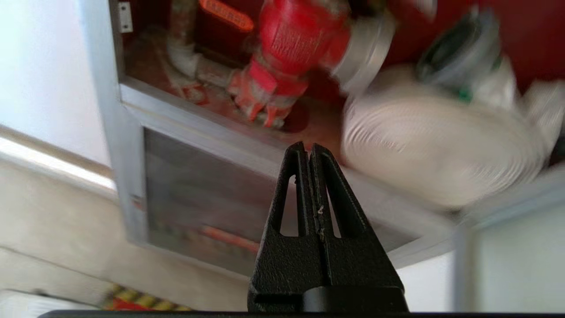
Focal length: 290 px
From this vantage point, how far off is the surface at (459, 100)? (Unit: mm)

377 millimetres.

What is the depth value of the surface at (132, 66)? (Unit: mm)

431 millimetres.

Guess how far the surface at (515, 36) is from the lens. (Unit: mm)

396 millimetres.

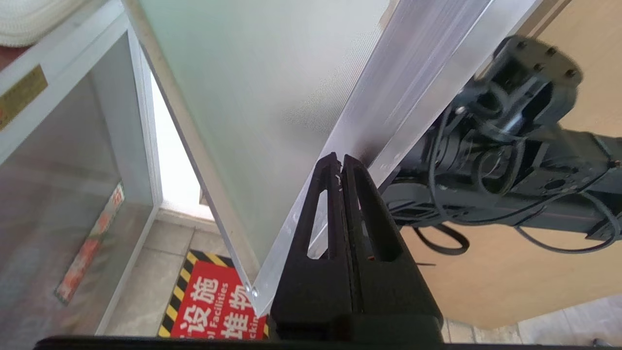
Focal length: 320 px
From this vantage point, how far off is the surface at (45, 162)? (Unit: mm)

446 millimetres.

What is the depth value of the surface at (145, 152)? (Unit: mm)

827 millimetres.

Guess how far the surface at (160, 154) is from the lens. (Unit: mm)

931 millimetres.

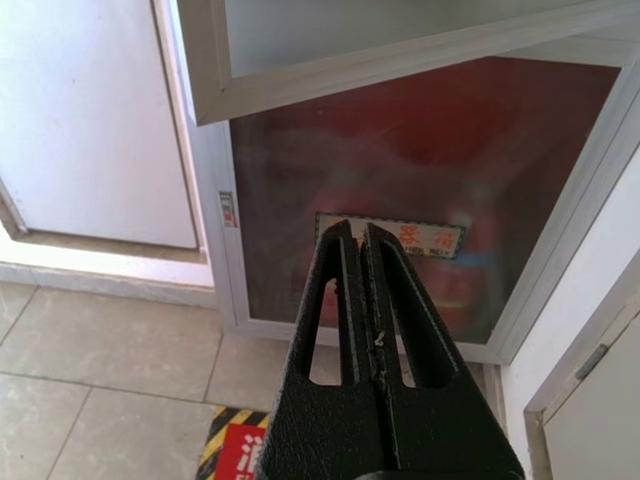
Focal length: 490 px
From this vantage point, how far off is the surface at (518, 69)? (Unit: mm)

698 millimetres.

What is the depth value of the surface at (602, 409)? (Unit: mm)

795 millimetres.

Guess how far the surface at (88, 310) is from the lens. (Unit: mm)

1456 millimetres.

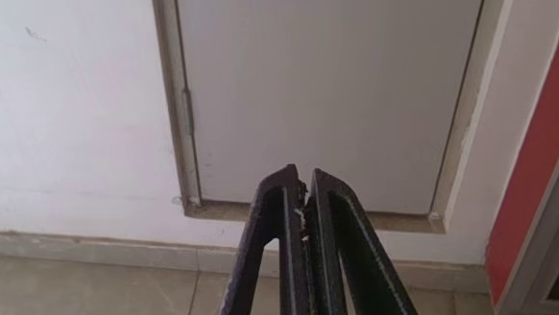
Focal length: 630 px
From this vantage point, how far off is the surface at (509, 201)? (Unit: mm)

1208 millimetres.

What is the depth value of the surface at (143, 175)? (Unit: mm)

1318 millimetres.

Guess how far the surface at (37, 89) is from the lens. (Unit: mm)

1192 millimetres.

